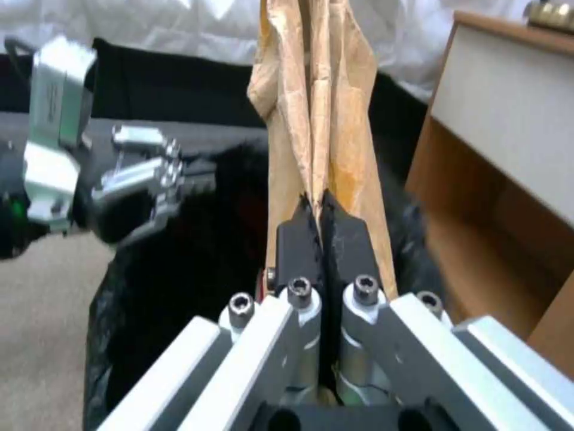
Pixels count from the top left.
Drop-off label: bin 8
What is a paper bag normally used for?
It is normally used for holding or carrying things.

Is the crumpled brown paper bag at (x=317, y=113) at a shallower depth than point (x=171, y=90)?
yep

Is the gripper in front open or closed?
The gripper is closed, pinching the brown paper.

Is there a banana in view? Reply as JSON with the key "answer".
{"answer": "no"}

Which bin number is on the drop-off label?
Bin 8

